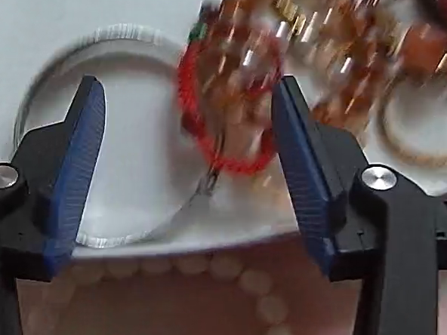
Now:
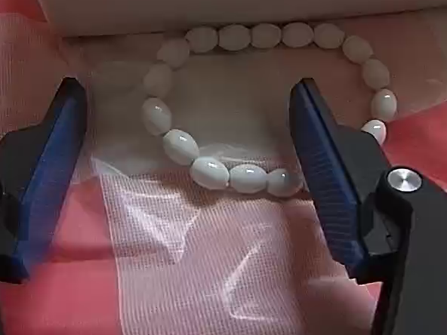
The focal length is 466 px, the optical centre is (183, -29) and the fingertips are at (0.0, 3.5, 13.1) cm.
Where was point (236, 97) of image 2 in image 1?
[124, 331]
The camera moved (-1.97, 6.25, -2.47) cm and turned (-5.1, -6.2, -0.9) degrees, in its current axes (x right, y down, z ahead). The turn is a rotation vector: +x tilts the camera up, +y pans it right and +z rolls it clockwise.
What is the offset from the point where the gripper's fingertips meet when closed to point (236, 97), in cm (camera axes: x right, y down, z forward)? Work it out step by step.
In image 1: (124, 331)
Lens distortion: too large to triangulate
Depth ≈ 12.5 cm
Right of the camera = (x - centre x) * depth / focal length = (236 - 183) * 12.5 / 466 = 1.4 cm
Down from the camera = (y - centre y) * depth / focal length = (97 - (-29)) * 12.5 / 466 = 3.4 cm
Offset = (right, down, depth) - fingertips = (1.4, 3.4, 12.5) - (0.0, 3.5, 13.1) = (1.4, -0.1, -0.6) cm
Is that point where the fingertips would close? yes
